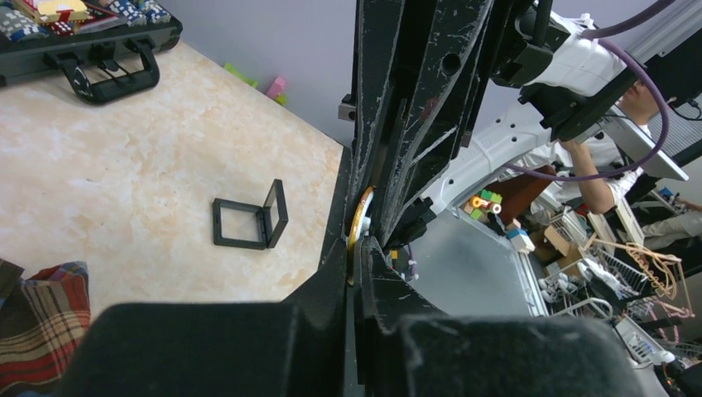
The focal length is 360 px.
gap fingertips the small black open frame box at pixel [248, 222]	38.7cm
